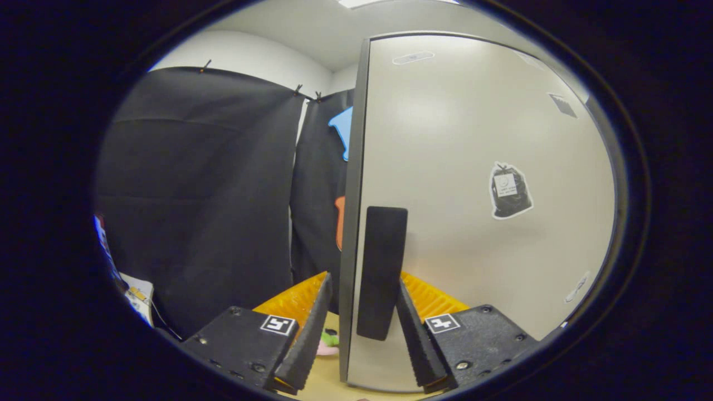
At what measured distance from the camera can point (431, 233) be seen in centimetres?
13.3

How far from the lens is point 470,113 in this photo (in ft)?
0.391

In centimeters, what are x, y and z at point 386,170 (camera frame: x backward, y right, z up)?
(-15.2, 2.5, 3.4)

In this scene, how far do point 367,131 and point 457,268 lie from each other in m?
0.163

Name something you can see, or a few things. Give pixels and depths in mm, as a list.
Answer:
- door handle (381, 272): 117 mm
- bag sticker (508, 189): 105 mm
- cabinet door (474, 111): 117 mm

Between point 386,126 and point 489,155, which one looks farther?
point 386,126

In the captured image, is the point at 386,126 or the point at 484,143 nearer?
the point at 484,143

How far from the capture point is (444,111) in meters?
0.130

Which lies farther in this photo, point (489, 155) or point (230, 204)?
point (230, 204)

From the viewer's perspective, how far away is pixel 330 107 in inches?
39.48

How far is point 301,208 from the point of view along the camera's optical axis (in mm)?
967

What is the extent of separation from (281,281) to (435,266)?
102.5 cm

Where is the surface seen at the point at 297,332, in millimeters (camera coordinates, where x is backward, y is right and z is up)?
(-58, -27, -66)

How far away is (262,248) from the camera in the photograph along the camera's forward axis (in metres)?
0.815

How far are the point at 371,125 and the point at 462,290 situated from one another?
0.193 metres

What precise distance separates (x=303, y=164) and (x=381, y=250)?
1001 millimetres

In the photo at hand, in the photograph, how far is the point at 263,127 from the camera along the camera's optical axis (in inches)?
30.85

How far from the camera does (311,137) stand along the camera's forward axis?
1015 millimetres
